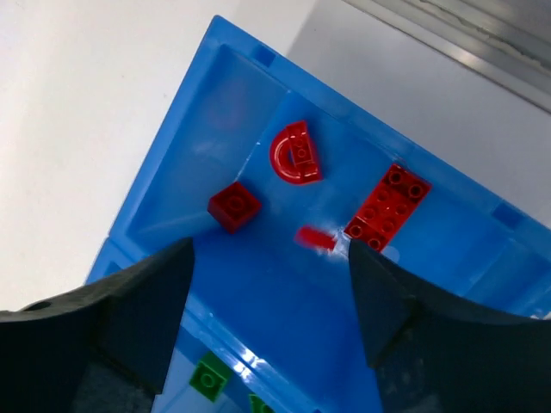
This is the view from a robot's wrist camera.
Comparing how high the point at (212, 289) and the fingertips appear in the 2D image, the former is lower.
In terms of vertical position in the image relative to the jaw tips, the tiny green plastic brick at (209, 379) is further down.
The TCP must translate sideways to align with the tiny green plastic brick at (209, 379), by 2.5 inches to the left.
